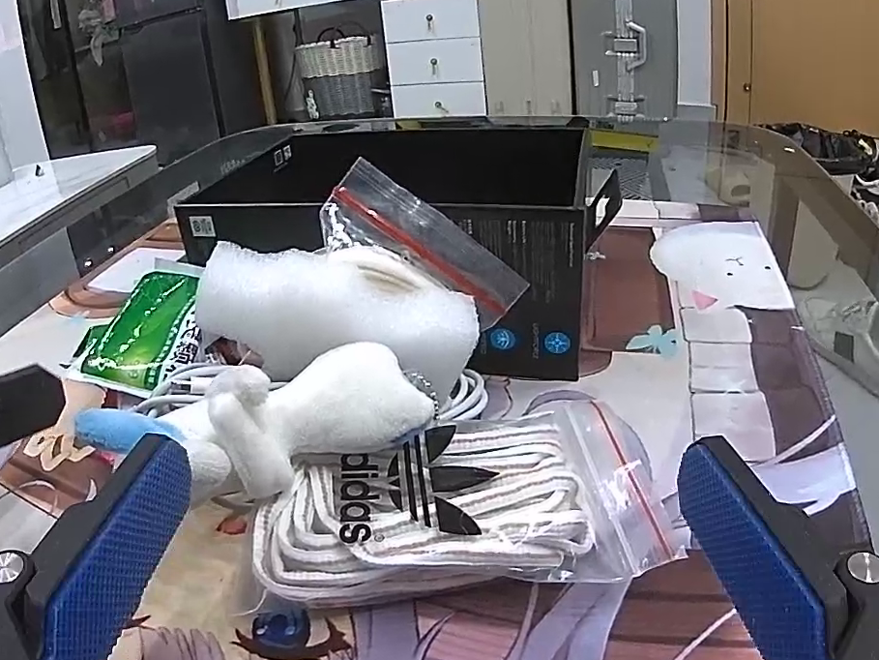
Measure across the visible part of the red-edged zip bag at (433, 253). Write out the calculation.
True size ~ 8.4 cm
Edge pixels: (336, 186), (511, 308)
Size in the image = sqrt((511 - 336)**2 + (308 - 186)**2) = 213 px
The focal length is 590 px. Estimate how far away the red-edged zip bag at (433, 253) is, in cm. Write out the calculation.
Depth = focal length * true size / size in the image = 590 * 8.4 / 213 = 23.3 cm
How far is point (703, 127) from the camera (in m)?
0.660
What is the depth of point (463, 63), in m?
2.173
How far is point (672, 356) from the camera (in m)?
0.264
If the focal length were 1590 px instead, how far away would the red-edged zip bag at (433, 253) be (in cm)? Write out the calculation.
Depth = focal length * true size / size in the image = 1590 * 8.4 / 213 = 62.7 cm
